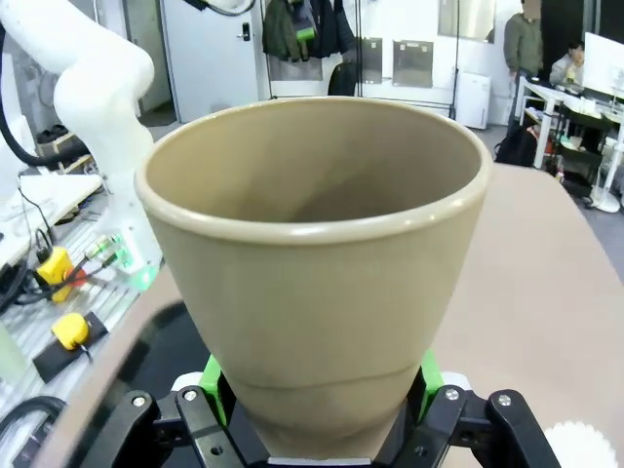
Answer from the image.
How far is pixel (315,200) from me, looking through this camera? 12 centimetres
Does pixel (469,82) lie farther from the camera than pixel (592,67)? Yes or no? Yes
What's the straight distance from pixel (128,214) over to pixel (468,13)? 376 centimetres
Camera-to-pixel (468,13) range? 281 centimetres
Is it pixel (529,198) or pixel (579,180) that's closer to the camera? Pixel (529,198)
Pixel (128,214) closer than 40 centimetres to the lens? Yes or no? No
